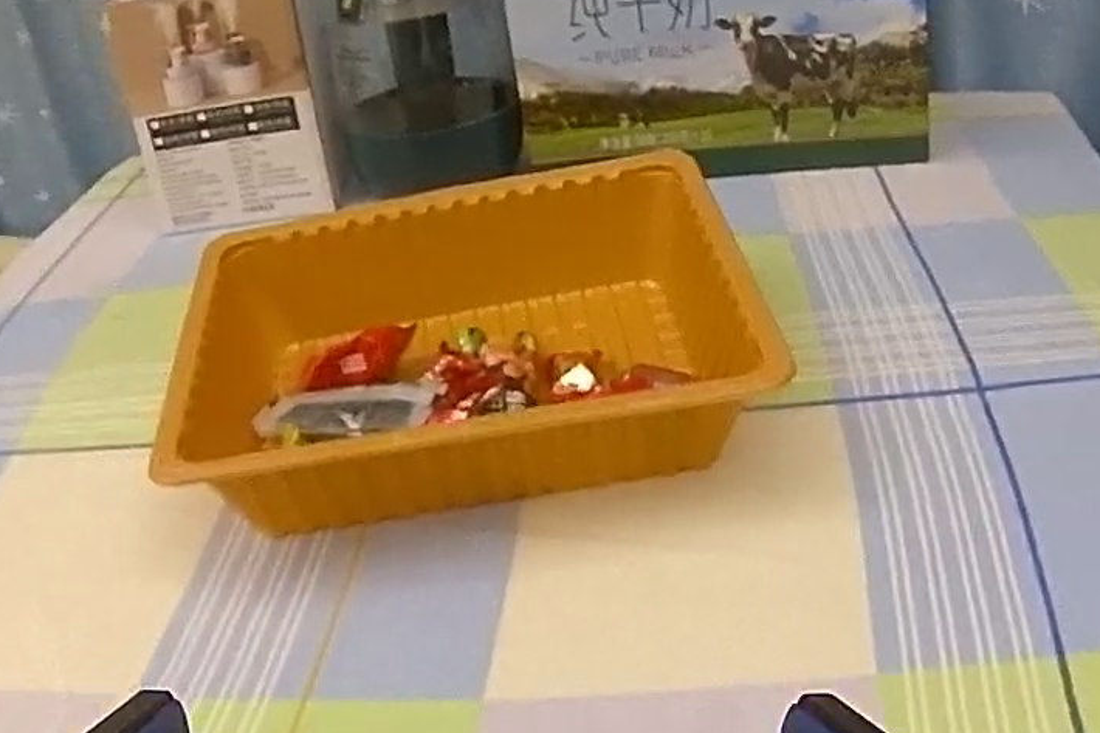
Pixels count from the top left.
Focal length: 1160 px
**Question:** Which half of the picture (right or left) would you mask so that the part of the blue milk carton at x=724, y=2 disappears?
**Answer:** right

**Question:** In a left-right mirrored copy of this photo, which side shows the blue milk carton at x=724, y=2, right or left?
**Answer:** left

